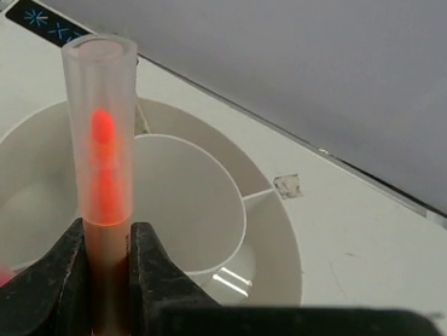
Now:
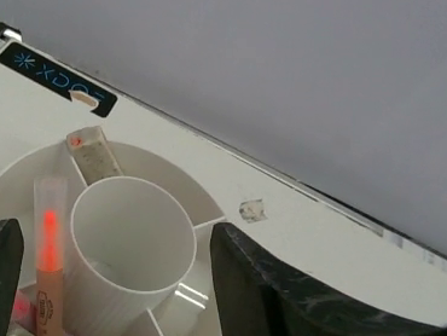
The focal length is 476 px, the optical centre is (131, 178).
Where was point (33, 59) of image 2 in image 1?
[45, 17]
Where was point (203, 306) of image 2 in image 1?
[246, 293]
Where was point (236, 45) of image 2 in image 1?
[273, 0]
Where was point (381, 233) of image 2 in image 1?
[424, 214]
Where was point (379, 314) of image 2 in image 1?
on the gripper
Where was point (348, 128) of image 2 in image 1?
[395, 97]
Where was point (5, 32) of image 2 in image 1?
out of view
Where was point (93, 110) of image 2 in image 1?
hidden
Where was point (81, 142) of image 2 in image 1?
hidden
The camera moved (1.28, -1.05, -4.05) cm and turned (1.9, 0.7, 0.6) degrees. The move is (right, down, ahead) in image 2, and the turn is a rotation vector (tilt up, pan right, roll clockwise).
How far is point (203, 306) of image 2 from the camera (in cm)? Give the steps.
In image 1: (246, 293)
Lens distortion: small
Corrected for the turn = (246, 293) rotated by (-1.9, -0.7, -0.6) degrees = (242, 308)
Shift in x = 242 - 203 = 39 px
Pixels from centre = 242 - 131 = 111 px
Depth = (focal length · move right - pixels from centre · move ahead) / shift = (476 · 1.28 - 111 · (-4.05)) / 39 = (609.28 - (-449.55)) / 39 = 1058.83 / 39 = 27.1 cm
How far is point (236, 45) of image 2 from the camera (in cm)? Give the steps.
In image 1: (273, 0)
Lens distortion: small
Corrected for the turn = (273, 0) rotated by (-1.9, -0.7, -0.6) degrees = (263, 17)
Shift in y = 17 - 45 = -28 px
Pixels from centre = 17 - 178 = -161 px
Depth = (focal length · move down - pixels from centre · move ahead) / shift = (476 · (-1.05) - (-161) · (-4.05)) / (-28) = (-499.8 - 652.05) / (-28) = -1151.85 / (-28) = 41.1 cm
